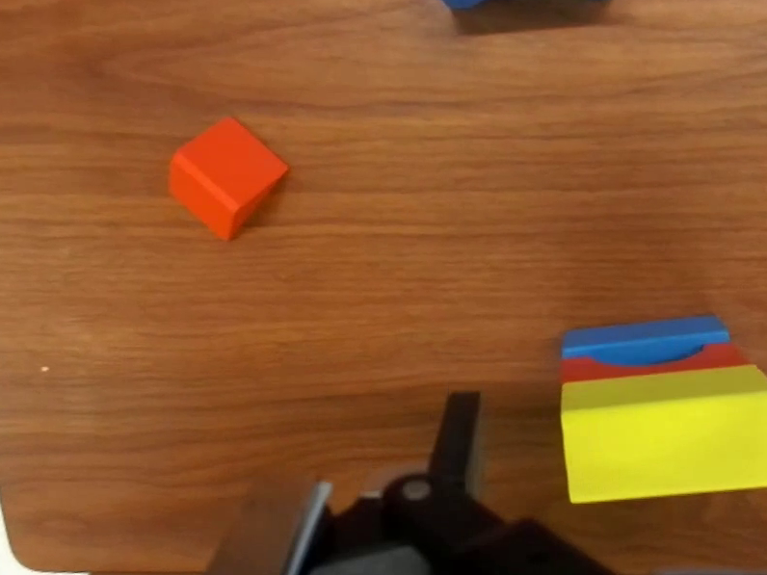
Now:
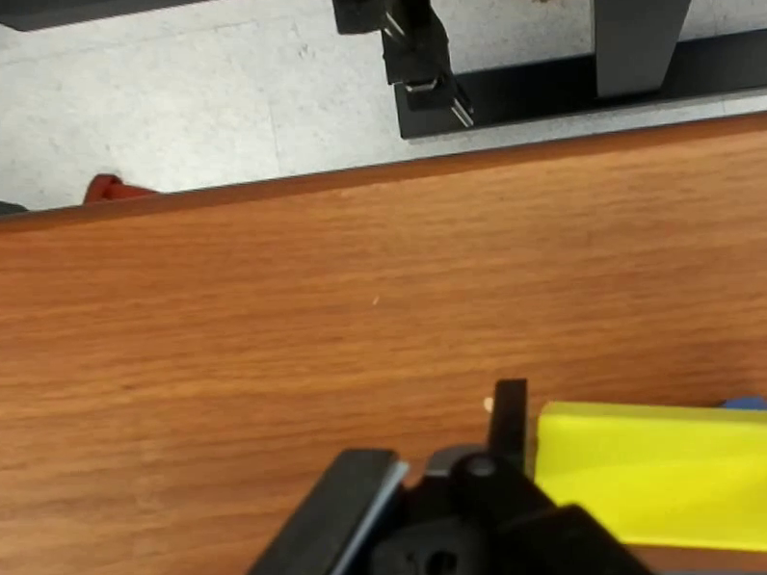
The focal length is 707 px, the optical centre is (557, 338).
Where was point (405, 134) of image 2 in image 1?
out of view
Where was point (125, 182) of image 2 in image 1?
out of view
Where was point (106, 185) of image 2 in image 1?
out of view
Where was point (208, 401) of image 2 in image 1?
out of view
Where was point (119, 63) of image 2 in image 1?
out of view
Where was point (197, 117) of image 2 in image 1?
out of view
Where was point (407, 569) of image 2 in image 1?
on the gripper
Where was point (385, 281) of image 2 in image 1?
out of view
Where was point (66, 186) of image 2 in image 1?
out of view
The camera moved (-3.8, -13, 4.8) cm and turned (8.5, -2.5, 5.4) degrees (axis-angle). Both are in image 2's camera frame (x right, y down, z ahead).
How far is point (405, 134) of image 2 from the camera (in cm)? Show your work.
In image 1: out of view, so can't triangulate
Depth ≈ 93.8 cm
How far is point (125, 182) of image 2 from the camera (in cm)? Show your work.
In image 1: out of view, so can't triangulate
Depth ≈ 101.5 cm
